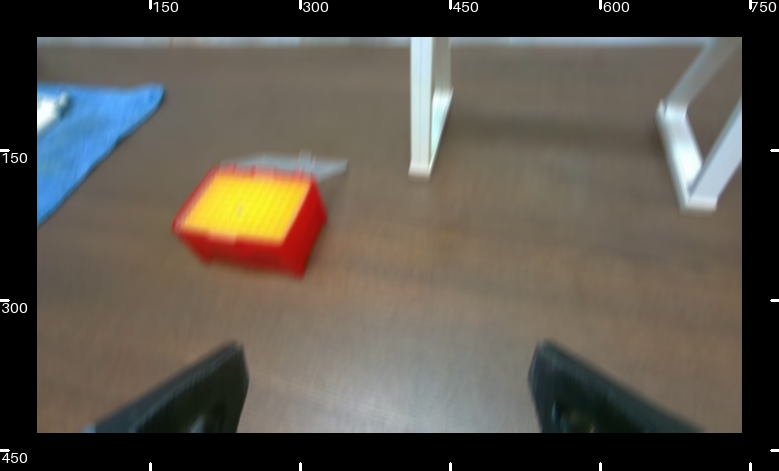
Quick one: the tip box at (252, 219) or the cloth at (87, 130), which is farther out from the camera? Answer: the cloth
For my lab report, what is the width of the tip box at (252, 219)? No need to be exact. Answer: roughly 0.14 meters
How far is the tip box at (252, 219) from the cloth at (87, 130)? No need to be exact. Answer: roughly 0.45 meters
